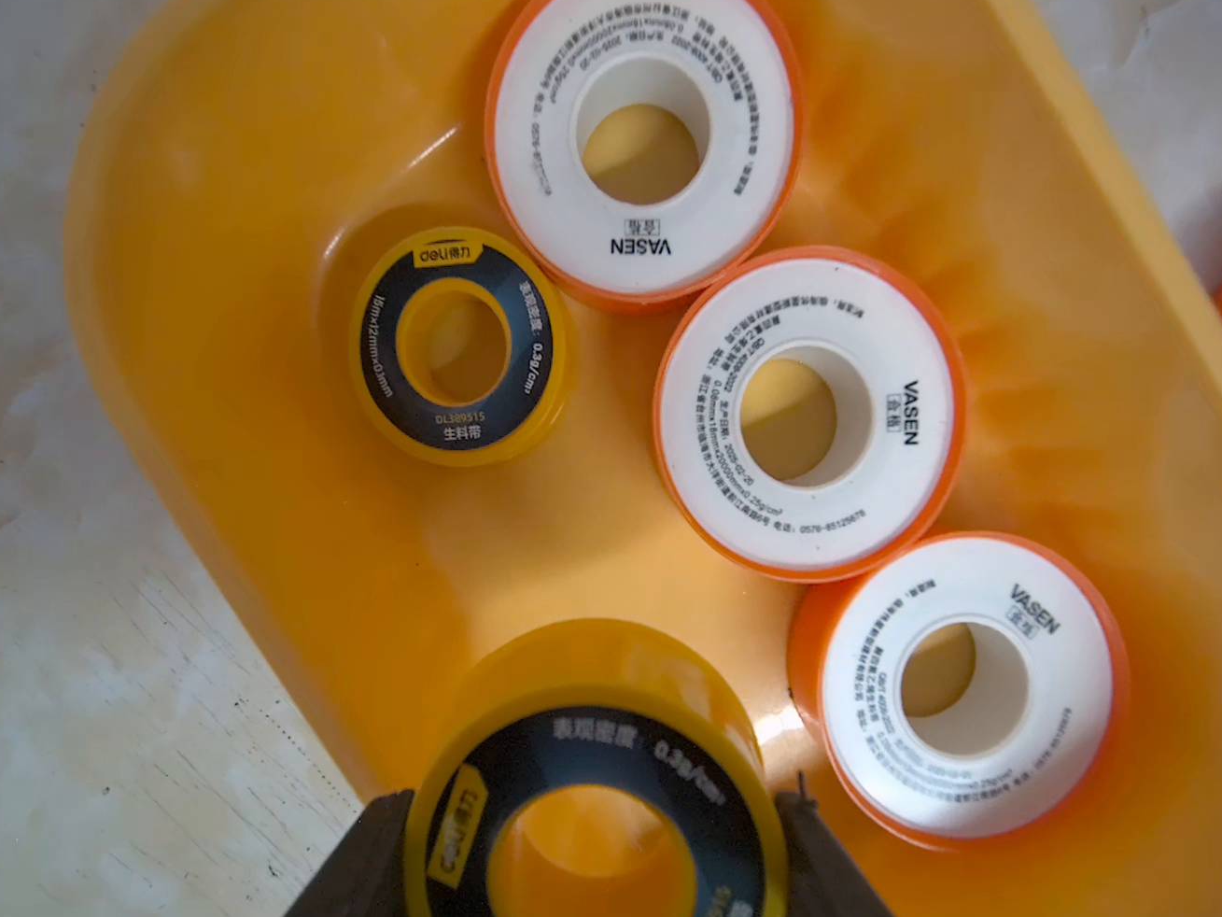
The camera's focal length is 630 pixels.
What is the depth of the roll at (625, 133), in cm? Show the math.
Real size: about 6.9 cm
Edges: (509, 218), (777, 23)
Size in the image = sqrt((777 - 509)^2 + (218 - 23)^2) = 331 px
Distance = focal length * real size / size in the image = 630 * 6.9 / 331 = 13.1 cm
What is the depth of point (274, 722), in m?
0.181
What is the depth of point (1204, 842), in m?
0.129
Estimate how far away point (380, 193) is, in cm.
16.3
